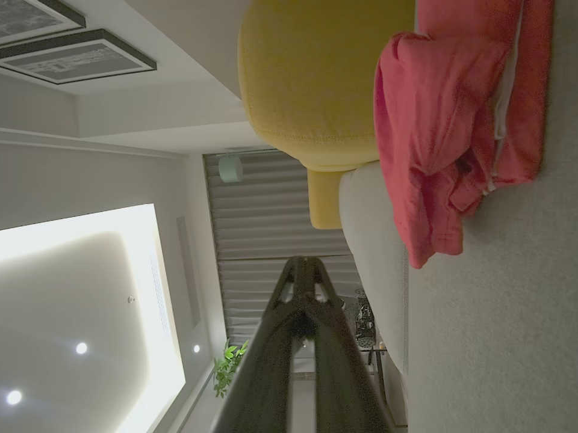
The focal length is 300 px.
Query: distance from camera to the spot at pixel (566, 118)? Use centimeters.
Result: ~12.3 centimetres
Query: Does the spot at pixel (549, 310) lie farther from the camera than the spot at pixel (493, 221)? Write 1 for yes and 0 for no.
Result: 0
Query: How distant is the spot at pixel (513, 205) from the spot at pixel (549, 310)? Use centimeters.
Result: ~5.7 centimetres
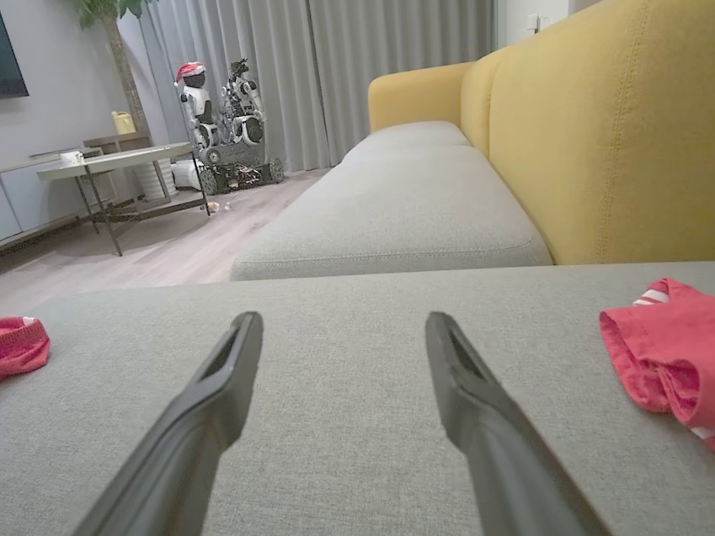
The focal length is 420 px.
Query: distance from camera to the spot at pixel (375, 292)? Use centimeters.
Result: ~44.1 centimetres
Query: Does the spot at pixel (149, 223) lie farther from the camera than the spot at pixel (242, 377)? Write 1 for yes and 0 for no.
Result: 1
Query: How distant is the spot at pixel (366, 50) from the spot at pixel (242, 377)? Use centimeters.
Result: ~387.5 centimetres
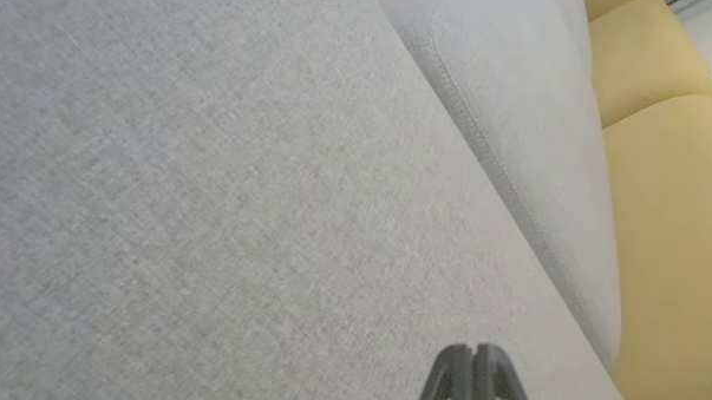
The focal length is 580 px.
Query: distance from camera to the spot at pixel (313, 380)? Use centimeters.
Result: ~20.5 centimetres
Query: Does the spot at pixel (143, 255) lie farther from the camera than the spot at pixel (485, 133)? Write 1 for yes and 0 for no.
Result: 0
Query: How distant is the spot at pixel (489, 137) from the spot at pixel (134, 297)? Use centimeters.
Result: ~53.3 centimetres
